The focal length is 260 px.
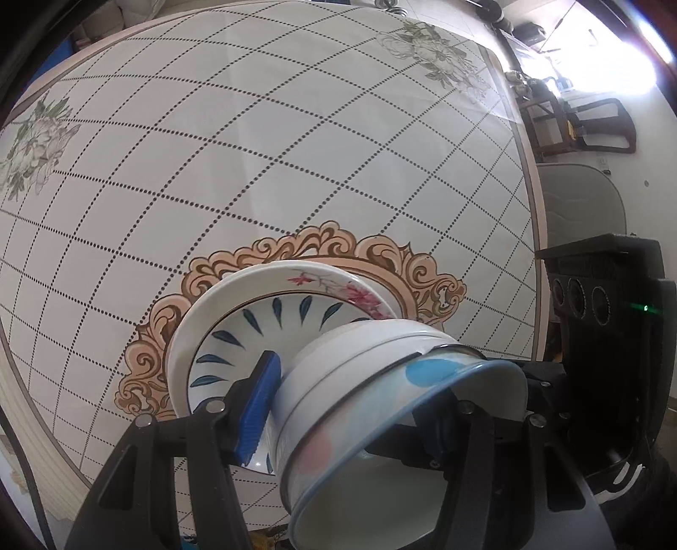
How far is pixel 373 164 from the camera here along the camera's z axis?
22.8 centimetres

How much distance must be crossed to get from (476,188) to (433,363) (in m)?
0.282

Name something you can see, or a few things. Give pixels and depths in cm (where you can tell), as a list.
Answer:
- table (254,147): 19.1 cm
- grey chair (583,203)

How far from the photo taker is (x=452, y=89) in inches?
9.68

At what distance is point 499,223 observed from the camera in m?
0.300

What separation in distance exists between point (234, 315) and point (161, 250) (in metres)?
0.092

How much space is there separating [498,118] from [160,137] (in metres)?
0.439

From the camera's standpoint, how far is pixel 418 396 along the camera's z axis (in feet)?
0.235

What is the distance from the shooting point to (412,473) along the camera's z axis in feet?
0.420

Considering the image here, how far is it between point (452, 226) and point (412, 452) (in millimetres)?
246

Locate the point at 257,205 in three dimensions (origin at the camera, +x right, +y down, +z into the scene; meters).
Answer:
(-0.069, -0.068, 0.200)

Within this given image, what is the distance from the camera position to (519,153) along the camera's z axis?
30.4cm

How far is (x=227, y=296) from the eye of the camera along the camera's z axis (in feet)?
0.533

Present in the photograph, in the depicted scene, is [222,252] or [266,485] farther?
[266,485]

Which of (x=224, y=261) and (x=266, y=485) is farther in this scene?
(x=266, y=485)

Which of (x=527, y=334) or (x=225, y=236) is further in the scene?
(x=527, y=334)

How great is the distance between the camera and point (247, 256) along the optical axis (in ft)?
0.673

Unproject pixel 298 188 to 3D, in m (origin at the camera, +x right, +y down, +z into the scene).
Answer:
(-0.036, -0.086, 0.210)
